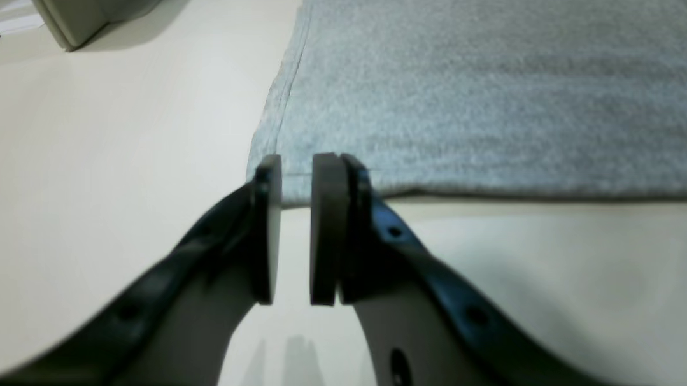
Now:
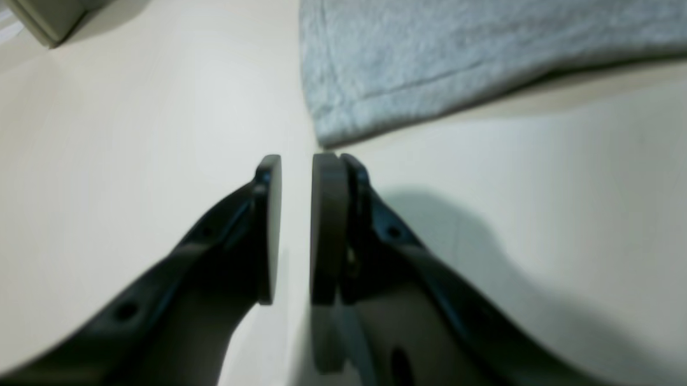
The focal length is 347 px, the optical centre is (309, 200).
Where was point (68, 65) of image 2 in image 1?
[78, 73]
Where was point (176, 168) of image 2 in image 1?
[140, 197]
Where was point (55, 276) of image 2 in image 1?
[21, 266]
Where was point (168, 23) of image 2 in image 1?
[172, 58]
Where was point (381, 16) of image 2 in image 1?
[334, 106]
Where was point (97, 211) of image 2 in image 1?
[68, 218]
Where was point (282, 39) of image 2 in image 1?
[255, 103]
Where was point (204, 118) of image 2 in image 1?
[174, 158]
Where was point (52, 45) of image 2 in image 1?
[69, 49]
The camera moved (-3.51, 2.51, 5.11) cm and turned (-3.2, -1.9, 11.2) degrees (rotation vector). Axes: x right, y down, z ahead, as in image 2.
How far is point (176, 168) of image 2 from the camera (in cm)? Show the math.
In image 1: (140, 197)
Lens distortion: small
With the camera's turn undone = (140, 197) rotated by (3.2, 1.9, -11.2) degrees = (155, 209)
Shift in y = 209 - 168 = 41 px
Pixels from centre = 209 - 200 = 9 px
Depth = (focal length × move down - pixels from centre × move ahead) / shift = (347 × 2.51 - 9 × 5.11) / 41 = (870.97 - 45.99) / 41 = 824.98 / 41 = 20.1 cm
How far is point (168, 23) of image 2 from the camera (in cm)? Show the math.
In image 1: (172, 58)
Lens distortion: small
With the camera's turn undone = (172, 58) rotated by (3.2, 1.9, -11.2) degrees = (155, 66)
Shift in y = 66 - 23 = 43 px
Pixels from centre = 66 - 200 = -134 px
Depth = (focal length × move down - pixels from centre × move ahead) / shift = (347 × 2.51 - (-134) × 5.11) / 43 = (870.97 - (-684.74)) / 43 = 1555.71 / 43 = 36.2 cm
